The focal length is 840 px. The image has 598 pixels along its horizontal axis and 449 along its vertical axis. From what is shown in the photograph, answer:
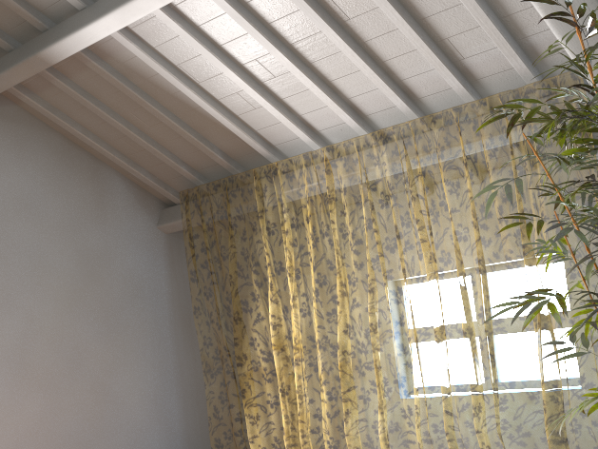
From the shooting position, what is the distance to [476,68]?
5.25m

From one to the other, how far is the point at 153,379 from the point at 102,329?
0.66 meters

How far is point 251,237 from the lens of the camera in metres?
17.2

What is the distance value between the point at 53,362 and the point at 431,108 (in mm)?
3416

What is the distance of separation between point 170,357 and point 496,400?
39.6ft

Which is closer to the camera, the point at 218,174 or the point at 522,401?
the point at 218,174

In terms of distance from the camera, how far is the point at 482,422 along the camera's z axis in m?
17.2

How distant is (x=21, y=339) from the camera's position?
20.7 feet

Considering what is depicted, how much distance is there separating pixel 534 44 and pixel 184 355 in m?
4.10

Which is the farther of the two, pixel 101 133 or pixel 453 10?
pixel 101 133

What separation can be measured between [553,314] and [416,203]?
17790 millimetres

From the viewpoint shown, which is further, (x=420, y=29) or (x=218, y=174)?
(x=218, y=174)

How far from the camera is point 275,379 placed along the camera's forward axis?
53.2ft

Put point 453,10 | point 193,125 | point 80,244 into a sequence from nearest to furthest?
point 453,10 → point 193,125 → point 80,244

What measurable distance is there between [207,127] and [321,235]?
9.71 meters

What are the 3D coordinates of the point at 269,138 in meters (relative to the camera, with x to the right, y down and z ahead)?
(-0.22, -0.64, 6.37)

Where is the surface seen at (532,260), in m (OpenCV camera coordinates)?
(5.24, 0.80, 18.83)

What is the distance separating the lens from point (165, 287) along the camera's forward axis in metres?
7.44

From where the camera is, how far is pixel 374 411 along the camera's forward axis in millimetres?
14703

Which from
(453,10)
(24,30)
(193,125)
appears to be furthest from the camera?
(193,125)

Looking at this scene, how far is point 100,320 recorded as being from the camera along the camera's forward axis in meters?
6.86

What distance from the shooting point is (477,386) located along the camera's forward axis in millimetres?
17922

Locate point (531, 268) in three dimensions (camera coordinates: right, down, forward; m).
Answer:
(5.23, 0.99, 18.84)
